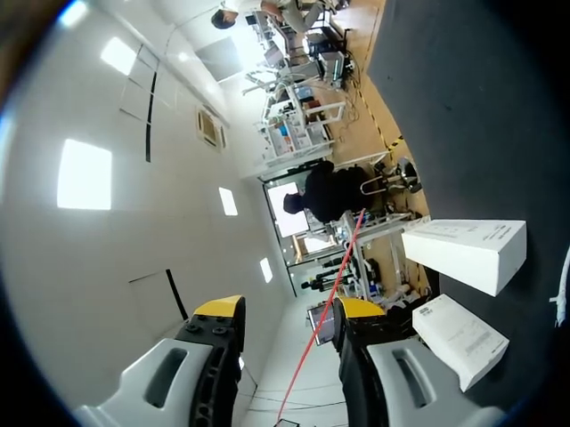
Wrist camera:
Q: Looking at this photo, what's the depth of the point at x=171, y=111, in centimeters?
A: 220.6 cm
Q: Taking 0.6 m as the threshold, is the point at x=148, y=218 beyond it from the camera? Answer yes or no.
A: yes
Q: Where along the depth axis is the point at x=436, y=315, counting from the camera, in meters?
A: 0.295 m
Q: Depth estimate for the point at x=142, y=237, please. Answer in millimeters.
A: 1422 mm
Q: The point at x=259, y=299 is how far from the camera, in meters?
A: 3.833 m
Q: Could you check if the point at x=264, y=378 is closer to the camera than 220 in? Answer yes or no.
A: yes
